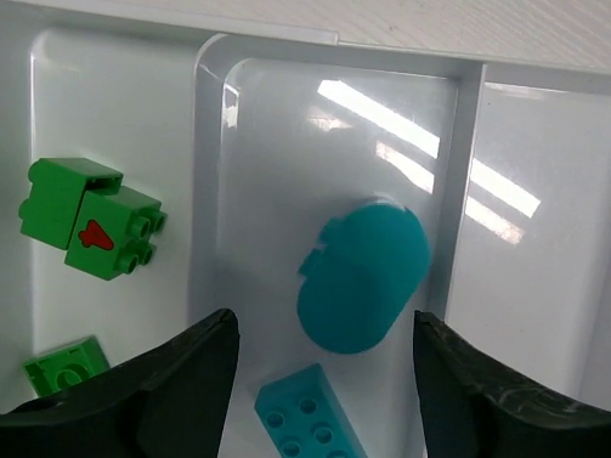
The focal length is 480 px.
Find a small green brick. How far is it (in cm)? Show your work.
Position in the image: (62, 181)
Edge pixels: (48, 243), (82, 159)
Size in the image = √((82 - 48)² + (243 - 159)²) = 91 px
Actual size ≈ 3.7 cm
Distance = focal length · actual size / size in the image = 480 · 3.7 / 91 = 19.5 cm
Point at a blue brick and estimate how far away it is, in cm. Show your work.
Position in the image: (303, 416)
Edge pixels: (282, 457), (348, 424)
Size in the image = √((348 - 282)² + (457 - 424)²) = 74 px
Actual size ≈ 3.3 cm
Distance = focal length · actual size / size in the image = 480 · 3.3 / 74 = 21.4 cm
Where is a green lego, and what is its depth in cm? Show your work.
Position in the image: (71, 366)
Edge pixels: (31, 381), (101, 352)
Size in the image = √((101 - 31)² + (381 - 352)²) = 76 px
Actual size ≈ 3.4 cm
Distance = focal length · actual size / size in the image = 480 · 3.4 / 76 = 21.5 cm
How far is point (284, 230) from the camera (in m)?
0.214
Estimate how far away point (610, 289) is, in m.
0.218
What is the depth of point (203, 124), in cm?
19.7
